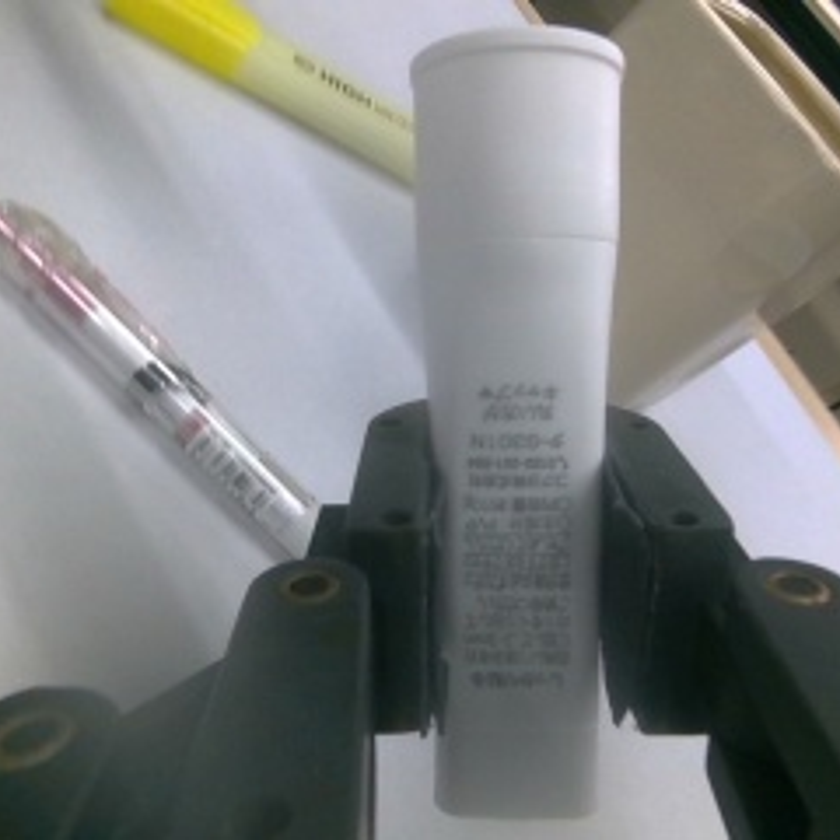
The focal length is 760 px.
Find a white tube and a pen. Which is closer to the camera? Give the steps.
White tube: at (512, 85), depth ≈ 8.1 cm
Pen: at (33, 253), depth ≈ 14.9 cm
Compare the depths: 8.1 < 14.9
Closer to the camera: white tube
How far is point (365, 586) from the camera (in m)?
0.070
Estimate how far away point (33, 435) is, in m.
0.138
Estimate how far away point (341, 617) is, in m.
0.066
